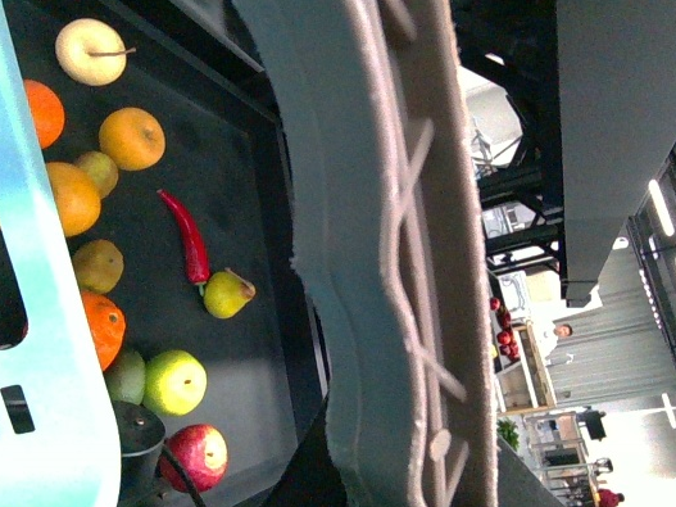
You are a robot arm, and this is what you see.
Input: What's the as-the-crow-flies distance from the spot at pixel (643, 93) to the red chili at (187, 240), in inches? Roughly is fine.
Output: 24 inches.
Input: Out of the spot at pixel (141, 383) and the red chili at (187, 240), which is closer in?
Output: The spot at pixel (141, 383).
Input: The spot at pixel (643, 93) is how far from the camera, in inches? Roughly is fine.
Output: 15 inches.
